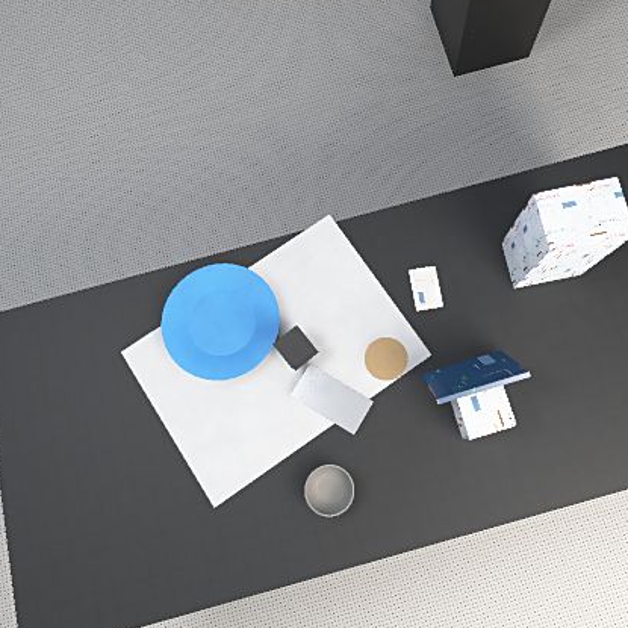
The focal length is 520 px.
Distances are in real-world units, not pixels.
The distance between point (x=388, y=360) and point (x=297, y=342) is 18.1 centimeters.
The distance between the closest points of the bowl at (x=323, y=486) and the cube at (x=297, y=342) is 18.8 centimeters.
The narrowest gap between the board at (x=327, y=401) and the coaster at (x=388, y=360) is 4.1 centimeters.
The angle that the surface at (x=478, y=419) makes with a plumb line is 90°.
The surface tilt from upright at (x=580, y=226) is 90°.
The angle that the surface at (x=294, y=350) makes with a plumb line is 89°.
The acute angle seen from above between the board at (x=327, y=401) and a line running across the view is 32°.
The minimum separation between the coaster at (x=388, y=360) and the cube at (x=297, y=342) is 9.0 centimeters.
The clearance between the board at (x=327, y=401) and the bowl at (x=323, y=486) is 6.5 centimeters.
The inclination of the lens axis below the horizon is 76°.
